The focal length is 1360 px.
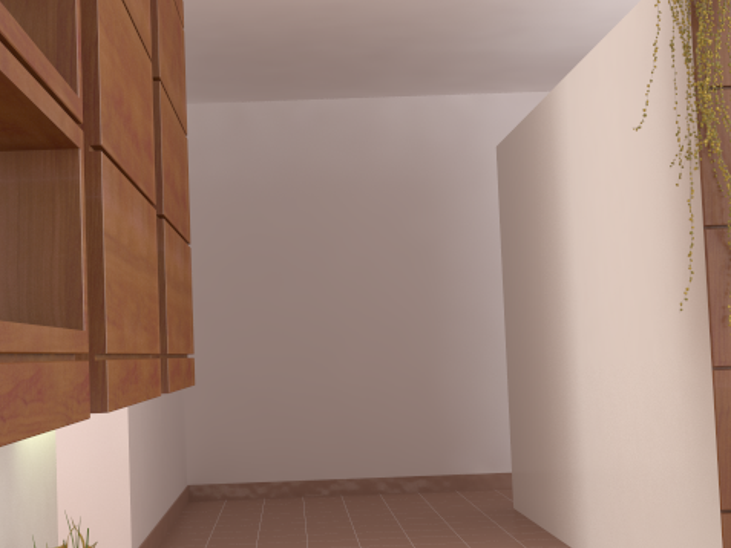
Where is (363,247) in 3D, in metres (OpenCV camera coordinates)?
(-0.01, -0.17, 8.58)

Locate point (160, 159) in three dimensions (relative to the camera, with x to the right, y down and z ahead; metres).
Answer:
(-0.50, -0.28, 3.30)

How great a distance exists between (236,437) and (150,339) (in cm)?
568

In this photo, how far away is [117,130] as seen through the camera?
7.90 ft

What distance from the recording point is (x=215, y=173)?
8565 mm

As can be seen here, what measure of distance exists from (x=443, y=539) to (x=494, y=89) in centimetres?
329

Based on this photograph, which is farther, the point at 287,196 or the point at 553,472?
the point at 287,196

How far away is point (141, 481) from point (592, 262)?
2.16 metres

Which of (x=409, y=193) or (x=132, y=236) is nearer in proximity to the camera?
(x=132, y=236)

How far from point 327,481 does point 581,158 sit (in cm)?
366

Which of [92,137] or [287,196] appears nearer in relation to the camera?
[92,137]

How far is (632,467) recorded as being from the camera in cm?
486

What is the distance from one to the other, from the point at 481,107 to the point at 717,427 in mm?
5037

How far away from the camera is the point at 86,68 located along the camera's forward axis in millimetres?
2199

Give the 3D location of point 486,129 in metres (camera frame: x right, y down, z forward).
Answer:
(0.77, -0.92, 8.68)

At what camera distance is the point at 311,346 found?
28.0ft

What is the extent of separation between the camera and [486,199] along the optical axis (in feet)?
28.4

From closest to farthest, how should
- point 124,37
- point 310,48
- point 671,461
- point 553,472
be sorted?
point 124,37 → point 671,461 → point 553,472 → point 310,48

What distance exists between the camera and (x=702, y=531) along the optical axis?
13.3 feet

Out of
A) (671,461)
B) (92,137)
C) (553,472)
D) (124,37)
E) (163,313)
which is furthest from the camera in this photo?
(553,472)

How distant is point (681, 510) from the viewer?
4267 mm

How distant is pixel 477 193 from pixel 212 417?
2185 millimetres

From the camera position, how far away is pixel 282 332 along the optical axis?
8.52 m
